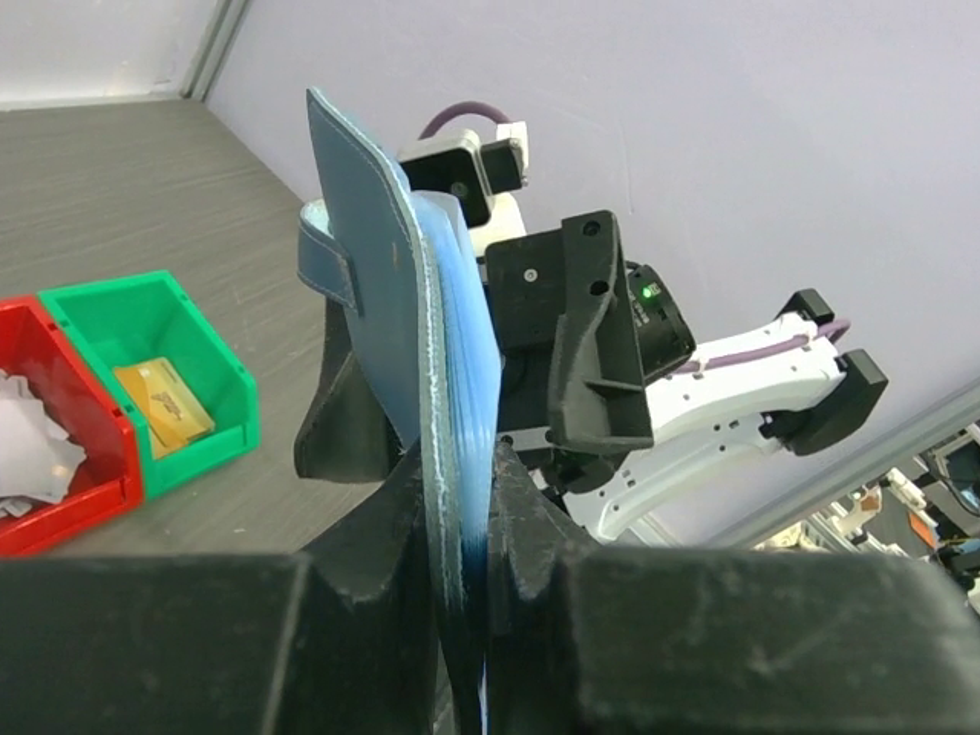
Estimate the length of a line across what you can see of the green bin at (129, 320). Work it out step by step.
Physical size ≈ 18.5 cm
Opposite edges: (115, 280), (215, 468)
Size in the image = √((215 − 115)² + (468 − 280)²) = 213 px
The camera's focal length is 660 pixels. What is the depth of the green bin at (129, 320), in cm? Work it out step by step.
Distance from the camera = focal length × physical size ÷ size in the image = 660 × 18.5 ÷ 213 = 57.3 cm
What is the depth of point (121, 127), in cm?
82.2
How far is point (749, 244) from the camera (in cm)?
76.6
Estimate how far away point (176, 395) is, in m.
0.607
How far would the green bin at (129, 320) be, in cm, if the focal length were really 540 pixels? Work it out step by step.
Distance from the camera = focal length × physical size ÷ size in the image = 540 × 18.5 ÷ 213 = 46.9 cm
